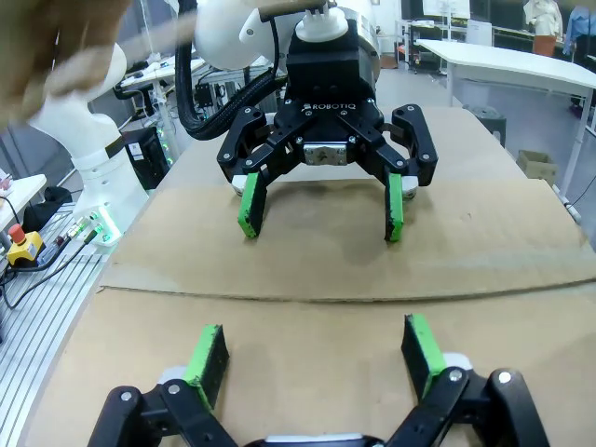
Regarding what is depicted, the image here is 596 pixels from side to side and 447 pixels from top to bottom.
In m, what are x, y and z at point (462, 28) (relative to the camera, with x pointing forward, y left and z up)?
(3.962, -2.448, 3.029)

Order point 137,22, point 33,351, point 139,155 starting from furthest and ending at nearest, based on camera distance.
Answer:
point 137,22 > point 139,155 > point 33,351

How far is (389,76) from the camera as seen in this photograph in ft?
13.658

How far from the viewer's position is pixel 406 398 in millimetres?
126

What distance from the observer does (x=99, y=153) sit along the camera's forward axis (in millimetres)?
529

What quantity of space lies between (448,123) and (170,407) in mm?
676

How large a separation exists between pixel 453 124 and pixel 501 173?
0.199 meters

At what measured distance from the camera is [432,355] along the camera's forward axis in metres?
0.104

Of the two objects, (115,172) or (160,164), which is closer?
(115,172)

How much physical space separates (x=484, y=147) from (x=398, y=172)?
0.408 metres

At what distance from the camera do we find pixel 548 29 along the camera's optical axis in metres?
3.542

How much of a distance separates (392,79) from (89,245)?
4280 millimetres

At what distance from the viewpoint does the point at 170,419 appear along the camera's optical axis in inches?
3.60

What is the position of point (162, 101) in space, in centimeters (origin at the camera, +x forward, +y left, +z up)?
(189.2, 85.5, 81.2)

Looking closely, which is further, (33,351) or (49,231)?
(49,231)

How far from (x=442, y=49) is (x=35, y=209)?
1.845m

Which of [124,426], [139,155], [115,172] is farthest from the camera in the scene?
[139,155]

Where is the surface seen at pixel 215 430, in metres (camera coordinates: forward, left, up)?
(0.081, 0.023, -0.056)

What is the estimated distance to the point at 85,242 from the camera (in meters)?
0.586

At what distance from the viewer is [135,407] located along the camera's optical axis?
0.286 ft

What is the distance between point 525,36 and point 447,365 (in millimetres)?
6796

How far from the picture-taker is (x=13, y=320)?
48.7 cm

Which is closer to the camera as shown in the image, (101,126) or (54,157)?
(101,126)
